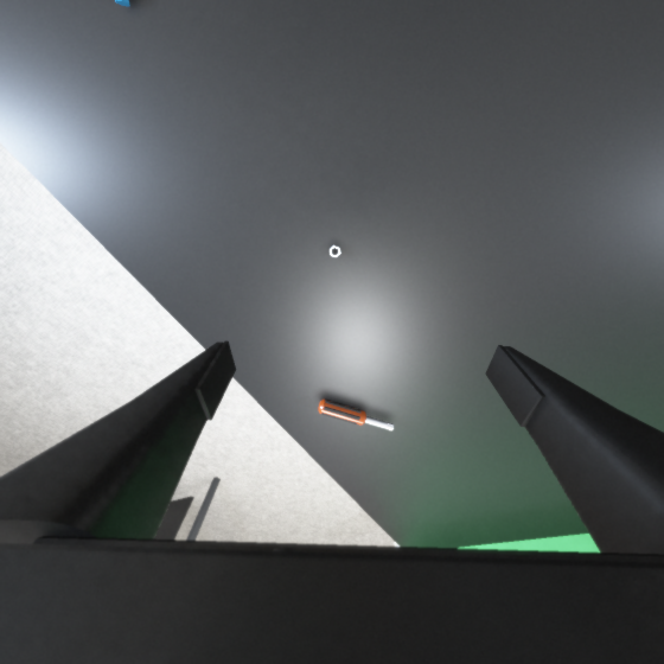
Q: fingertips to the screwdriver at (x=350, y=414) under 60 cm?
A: Yes.
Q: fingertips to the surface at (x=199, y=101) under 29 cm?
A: Yes.
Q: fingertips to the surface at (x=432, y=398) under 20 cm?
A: No.
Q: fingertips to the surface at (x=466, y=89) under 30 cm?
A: Yes.
